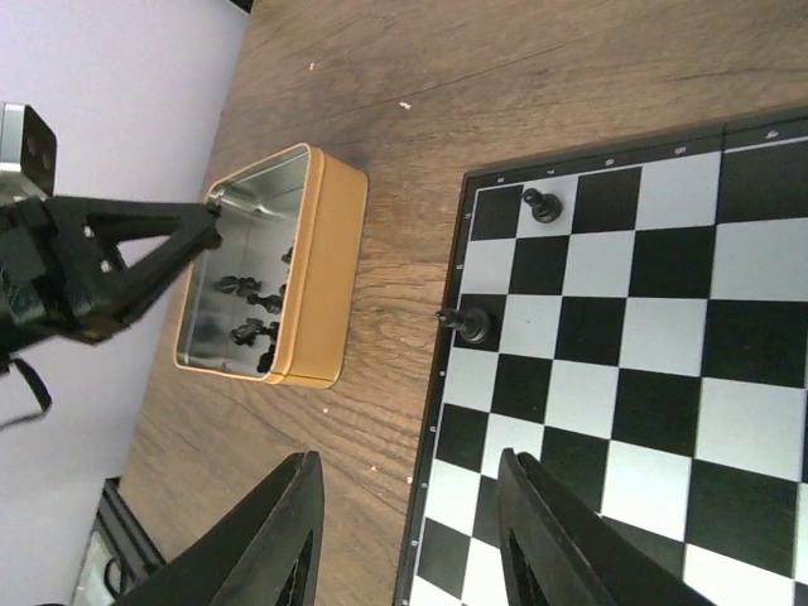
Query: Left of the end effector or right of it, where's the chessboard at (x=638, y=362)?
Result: right
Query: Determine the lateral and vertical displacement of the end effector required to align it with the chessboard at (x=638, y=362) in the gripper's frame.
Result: right 3.9 inches; down 1.6 inches
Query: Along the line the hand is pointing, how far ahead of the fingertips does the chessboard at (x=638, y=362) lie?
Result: 4.3 inches
